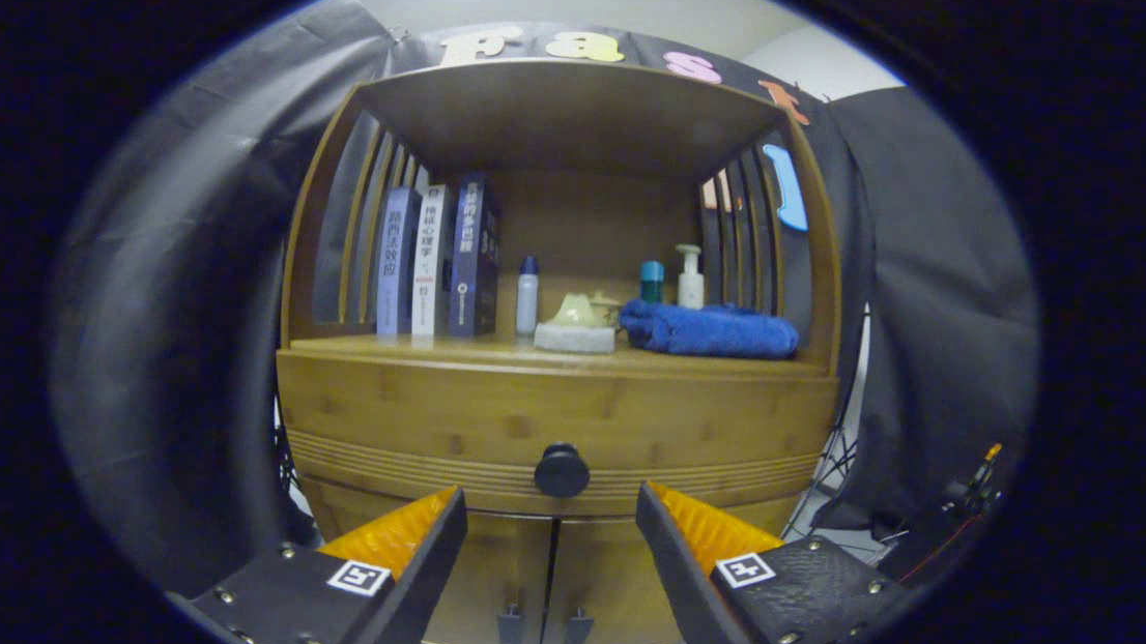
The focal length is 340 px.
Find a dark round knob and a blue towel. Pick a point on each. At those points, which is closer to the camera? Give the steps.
Dark round knob: at (560, 470), depth ≈ 21.4 cm
Blue towel: at (721, 330), depth ≈ 30.1 cm
Comparison: 21.4 < 30.1
Closer: dark round knob
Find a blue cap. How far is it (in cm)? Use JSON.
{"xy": [652, 270], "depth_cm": 49.8}
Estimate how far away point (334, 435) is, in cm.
24.7
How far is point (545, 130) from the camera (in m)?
0.41
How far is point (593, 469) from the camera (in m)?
0.25
